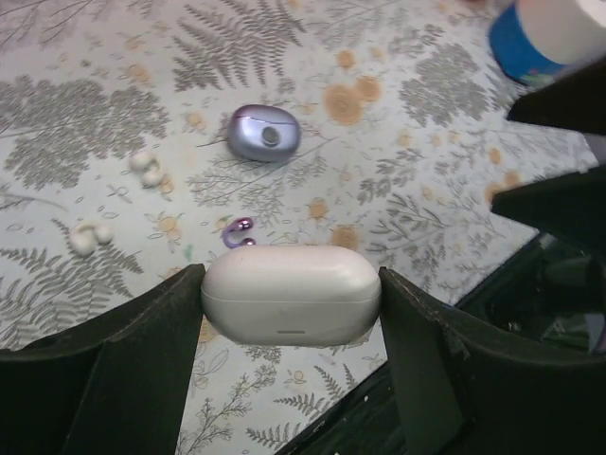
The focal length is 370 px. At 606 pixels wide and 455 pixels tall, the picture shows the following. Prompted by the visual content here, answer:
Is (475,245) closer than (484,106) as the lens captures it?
Yes

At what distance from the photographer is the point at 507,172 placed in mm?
458

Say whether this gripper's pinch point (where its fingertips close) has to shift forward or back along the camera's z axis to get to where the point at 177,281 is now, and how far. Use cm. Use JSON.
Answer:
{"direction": "back", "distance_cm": 2.5}

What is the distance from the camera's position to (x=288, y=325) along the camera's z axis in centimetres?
12.9

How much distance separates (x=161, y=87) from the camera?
1.018 feet

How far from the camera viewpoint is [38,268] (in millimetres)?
251

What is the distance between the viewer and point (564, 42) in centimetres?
43.6

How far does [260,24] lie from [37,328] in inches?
12.72

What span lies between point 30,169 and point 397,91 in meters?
0.357

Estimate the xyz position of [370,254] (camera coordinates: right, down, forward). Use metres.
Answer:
(0.072, 0.022, 0.356)

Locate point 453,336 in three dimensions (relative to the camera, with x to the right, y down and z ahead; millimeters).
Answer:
(35, 24, 83)

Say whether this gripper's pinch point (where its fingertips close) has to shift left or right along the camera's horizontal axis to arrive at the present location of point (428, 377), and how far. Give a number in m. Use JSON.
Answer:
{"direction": "right", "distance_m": 0.036}

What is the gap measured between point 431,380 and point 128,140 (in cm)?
28.0

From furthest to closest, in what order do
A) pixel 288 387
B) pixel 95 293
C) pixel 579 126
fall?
1. pixel 288 387
2. pixel 95 293
3. pixel 579 126

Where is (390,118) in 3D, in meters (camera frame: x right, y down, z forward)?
(0.103, -0.122, 0.401)

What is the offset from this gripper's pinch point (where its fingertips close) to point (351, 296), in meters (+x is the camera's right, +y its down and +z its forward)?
(0.021, 0.004, -0.022)

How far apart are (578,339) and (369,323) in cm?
45.4

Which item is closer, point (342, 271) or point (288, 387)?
point (342, 271)

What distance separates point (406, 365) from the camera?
0.373 ft

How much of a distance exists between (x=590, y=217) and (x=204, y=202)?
0.250m

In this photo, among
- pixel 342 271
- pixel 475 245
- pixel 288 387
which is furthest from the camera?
pixel 475 245

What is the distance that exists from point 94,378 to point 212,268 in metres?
0.069

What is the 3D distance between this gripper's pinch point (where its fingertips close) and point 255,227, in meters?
0.172

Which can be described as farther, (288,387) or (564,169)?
(564,169)

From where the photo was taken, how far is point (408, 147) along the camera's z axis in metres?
0.402

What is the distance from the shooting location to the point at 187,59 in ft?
1.064

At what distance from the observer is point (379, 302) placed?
0.134m
